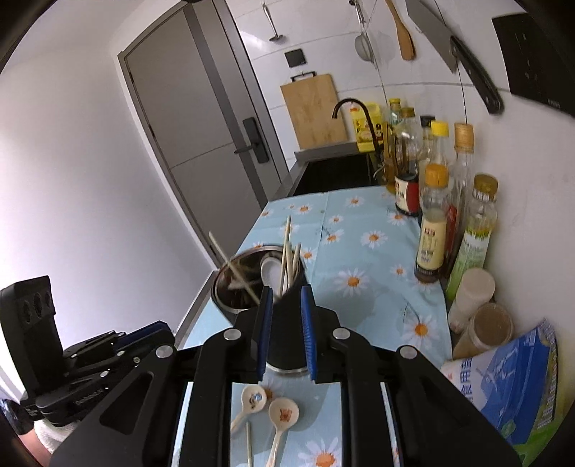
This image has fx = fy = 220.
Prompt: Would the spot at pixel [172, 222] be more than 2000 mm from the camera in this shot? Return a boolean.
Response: False

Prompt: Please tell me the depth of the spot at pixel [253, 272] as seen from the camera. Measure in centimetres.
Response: 28.6 cm.

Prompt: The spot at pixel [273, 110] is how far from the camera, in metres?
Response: 1.016 m.

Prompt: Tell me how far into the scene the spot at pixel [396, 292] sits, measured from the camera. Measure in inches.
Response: 13.2 in.

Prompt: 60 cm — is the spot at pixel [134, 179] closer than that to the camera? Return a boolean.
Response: False

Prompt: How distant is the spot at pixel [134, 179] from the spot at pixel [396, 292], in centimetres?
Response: 162.9 cm.

